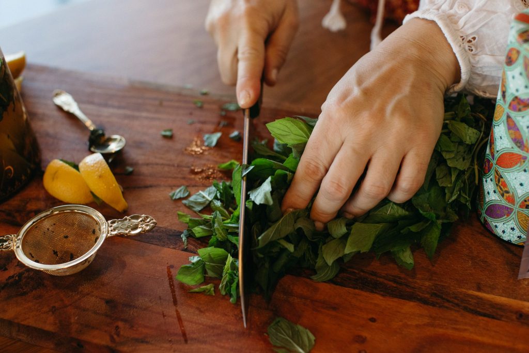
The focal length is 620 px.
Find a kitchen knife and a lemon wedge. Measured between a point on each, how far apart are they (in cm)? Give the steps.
Kitchen knife: pixel (243, 233), depth: about 48.7 cm
Lemon wedge: pixel (102, 181), depth: about 56.1 cm
Offset in the image plane: about 13.6 cm
Depth offset = 56.1 - 48.7 = 7.4 cm
Total distance = sqrt(offset in the image plane^2 + depth offset^2) = sqrt(13.6^2 + 7.4^2) = 15.5 cm
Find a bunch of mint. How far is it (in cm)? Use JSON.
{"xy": [340, 232], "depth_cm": 50.7}
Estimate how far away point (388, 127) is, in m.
0.491
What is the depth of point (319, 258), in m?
0.509
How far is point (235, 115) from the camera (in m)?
0.689
